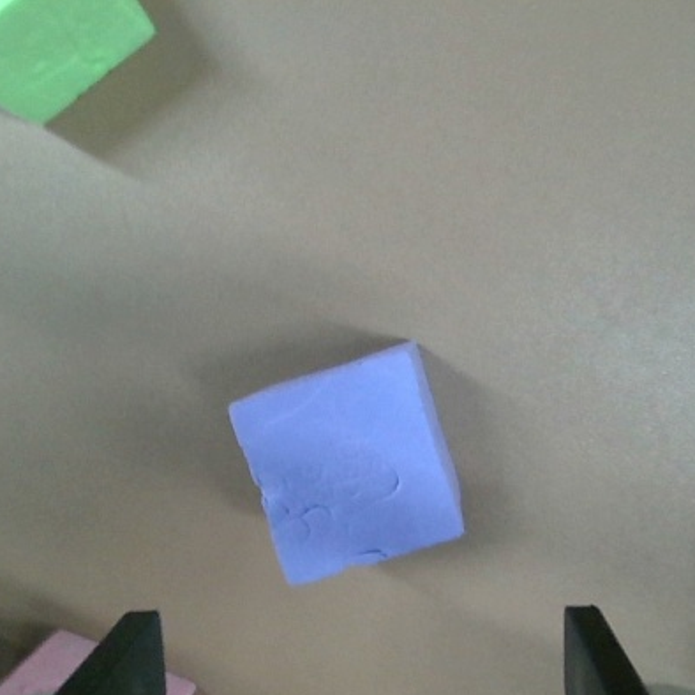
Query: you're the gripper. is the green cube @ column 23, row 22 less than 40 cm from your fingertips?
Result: Yes.
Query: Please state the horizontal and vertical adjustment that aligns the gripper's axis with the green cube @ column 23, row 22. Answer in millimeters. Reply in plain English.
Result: Aligning the claw with the green cube @ column 23, row 22 in the gripper's own frame takes 109 mm to the left and 161 mm up.
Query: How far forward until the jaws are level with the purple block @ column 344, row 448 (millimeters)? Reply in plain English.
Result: For the fingertips to be even with the purple block @ column 344, row 448, the arm must advance 48 mm.
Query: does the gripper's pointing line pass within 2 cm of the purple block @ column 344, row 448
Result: No.
